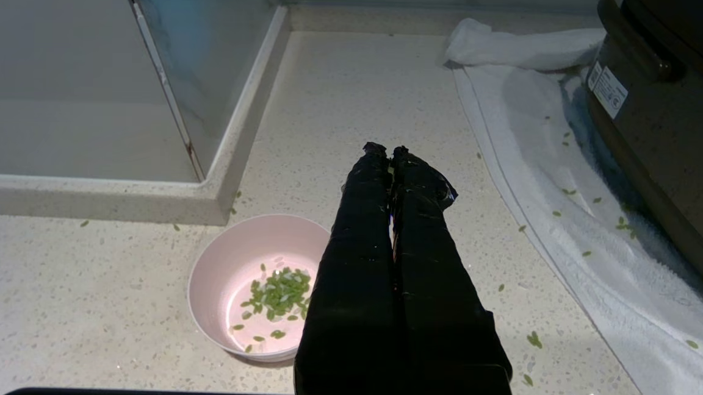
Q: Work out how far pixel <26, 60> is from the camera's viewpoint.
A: 278 millimetres
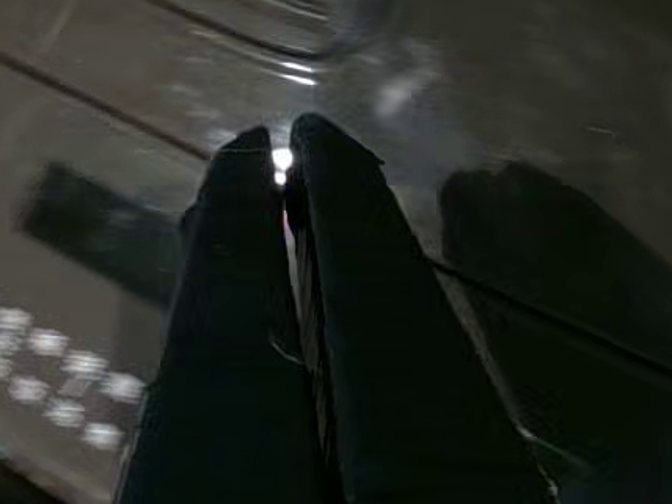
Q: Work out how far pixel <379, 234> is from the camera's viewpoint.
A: 112 millimetres
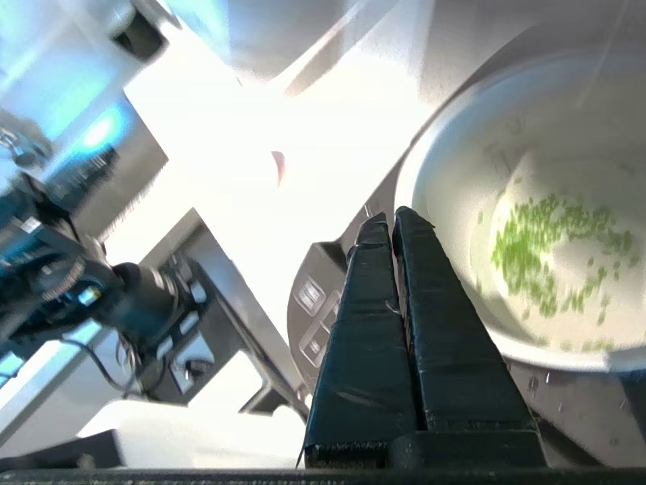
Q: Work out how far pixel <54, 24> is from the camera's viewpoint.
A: 1007 millimetres
